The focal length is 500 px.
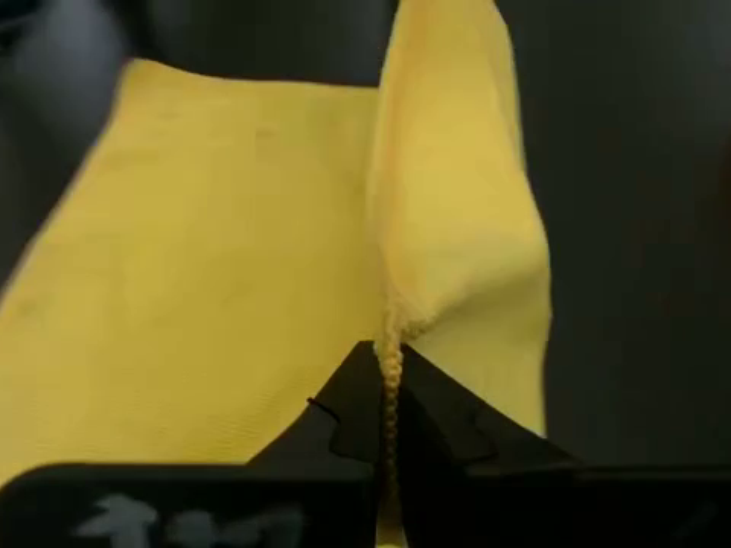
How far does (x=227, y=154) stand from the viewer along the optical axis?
0.987ft

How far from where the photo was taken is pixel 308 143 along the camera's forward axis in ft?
0.991

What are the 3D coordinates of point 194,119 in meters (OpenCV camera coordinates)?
(-0.115, -0.103, 0.322)

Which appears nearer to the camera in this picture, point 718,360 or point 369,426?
point 369,426

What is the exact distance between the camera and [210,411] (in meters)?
0.209

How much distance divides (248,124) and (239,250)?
0.103 meters

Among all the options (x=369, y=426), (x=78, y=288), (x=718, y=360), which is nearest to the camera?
(x=369, y=426)

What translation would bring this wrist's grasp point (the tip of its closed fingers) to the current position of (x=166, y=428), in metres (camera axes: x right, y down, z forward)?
(-0.088, 0.047, 0.096)

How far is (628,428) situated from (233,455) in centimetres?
16.0

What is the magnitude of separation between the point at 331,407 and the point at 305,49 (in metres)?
0.347

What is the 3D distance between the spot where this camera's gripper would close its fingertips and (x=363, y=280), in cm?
13.6

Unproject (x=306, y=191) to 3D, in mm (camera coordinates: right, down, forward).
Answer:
(-34, -47, 280)

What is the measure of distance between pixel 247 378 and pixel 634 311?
0.178m

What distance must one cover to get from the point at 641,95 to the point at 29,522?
0.369 meters

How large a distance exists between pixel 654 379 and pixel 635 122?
0.547 ft

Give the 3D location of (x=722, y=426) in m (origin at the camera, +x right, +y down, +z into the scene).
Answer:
(0.140, 0.060, 0.203)

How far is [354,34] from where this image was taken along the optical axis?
0.371m

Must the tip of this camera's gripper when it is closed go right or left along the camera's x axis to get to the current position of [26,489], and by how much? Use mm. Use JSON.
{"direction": "left", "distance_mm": 26}

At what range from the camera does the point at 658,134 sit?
298 millimetres

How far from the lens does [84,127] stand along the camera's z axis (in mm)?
321

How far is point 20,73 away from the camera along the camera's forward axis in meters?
0.359

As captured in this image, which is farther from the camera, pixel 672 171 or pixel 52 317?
pixel 672 171

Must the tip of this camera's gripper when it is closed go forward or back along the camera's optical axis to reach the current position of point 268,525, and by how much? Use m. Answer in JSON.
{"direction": "back", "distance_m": 0.075}

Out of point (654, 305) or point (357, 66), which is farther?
point (357, 66)

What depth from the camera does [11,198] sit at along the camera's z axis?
0.286 m

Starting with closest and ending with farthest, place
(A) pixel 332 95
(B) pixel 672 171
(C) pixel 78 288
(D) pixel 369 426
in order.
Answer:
(D) pixel 369 426 < (C) pixel 78 288 < (B) pixel 672 171 < (A) pixel 332 95

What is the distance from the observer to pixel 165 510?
0.034m
